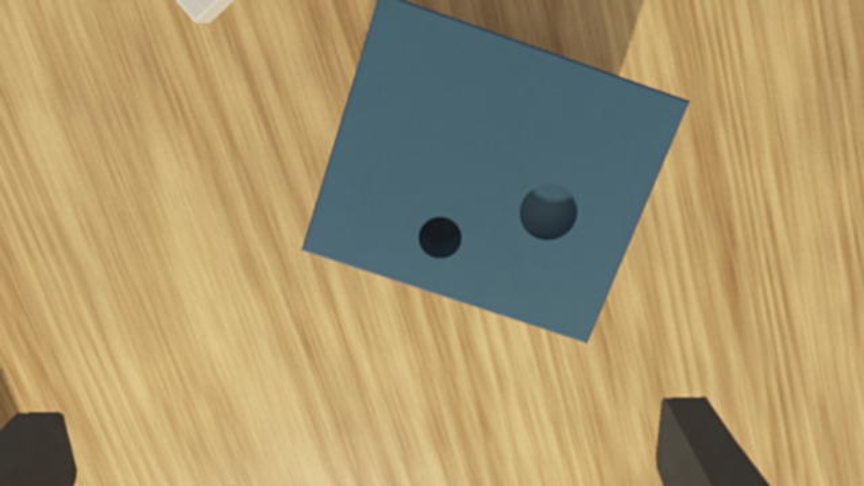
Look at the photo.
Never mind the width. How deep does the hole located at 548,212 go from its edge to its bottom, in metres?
0.004 meters.

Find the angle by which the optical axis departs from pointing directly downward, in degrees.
15°.

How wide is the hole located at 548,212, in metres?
0.011 meters.

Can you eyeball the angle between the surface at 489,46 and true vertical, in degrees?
90°.

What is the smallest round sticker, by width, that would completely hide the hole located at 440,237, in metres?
0.008 meters.

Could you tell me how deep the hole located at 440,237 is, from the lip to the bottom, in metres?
0.012 meters.

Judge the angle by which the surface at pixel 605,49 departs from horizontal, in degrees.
0°.

